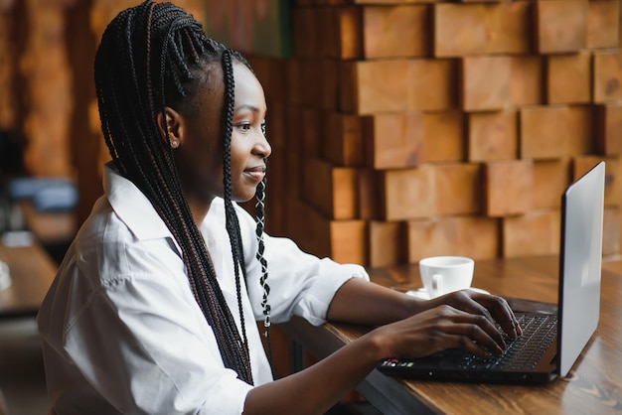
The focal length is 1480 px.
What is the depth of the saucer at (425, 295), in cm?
236.2
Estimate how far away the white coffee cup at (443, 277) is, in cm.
230.3
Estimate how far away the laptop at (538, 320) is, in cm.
194.4
